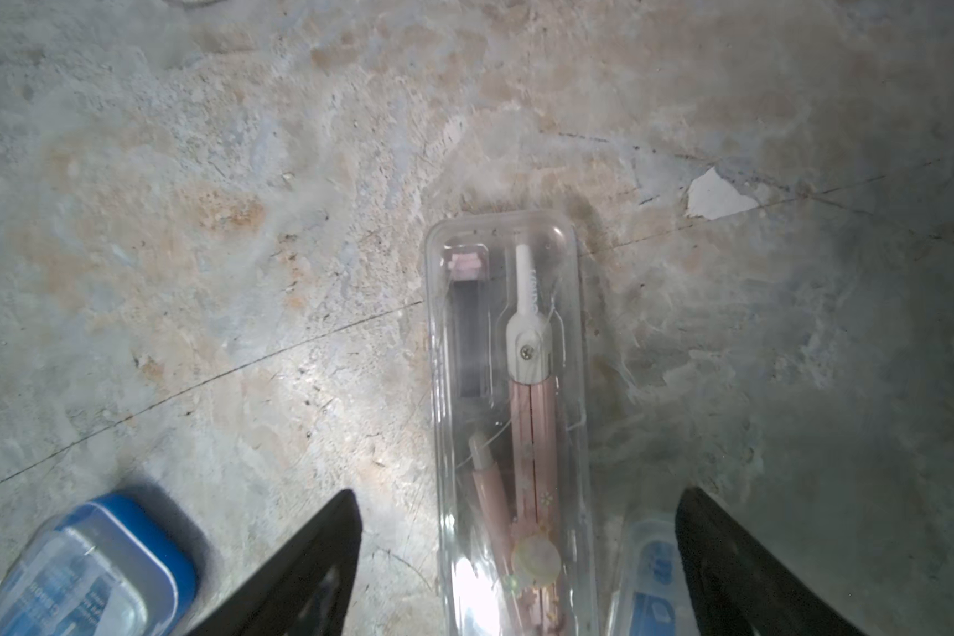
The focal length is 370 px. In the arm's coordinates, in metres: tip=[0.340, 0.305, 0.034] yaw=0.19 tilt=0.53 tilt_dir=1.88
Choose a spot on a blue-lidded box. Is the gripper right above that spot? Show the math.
Blue-lidded box: at (100, 577)
Going straight down, the gripper lands at: (518, 468)
Offset right in the image ≈ -0.130 m
Offset up in the image ≈ -0.029 m
Image right, in the arm's axes = (cos(yaw), sin(yaw)) = (cos(0.19), sin(0.19)) = (0.982, 0.189)
Image up, in the arm's axes = (-sin(yaw), cos(yaw)) = (-0.189, 0.982)
Move = offset right × image right + offset up × image up = -0.130 × (0.982, 0.189) + (-0.029) × (-0.189, 0.982) = (-0.122, -0.053) m
Goal = tip + move = (0.340, 0.305) + (-0.122, -0.053) = (0.218, 0.252) m
Length of the move = √((-0.122)² + (-0.053)²) = 0.133 m
Lined up (within 0.02 m)? 0.133 ≥ 0.02, so no
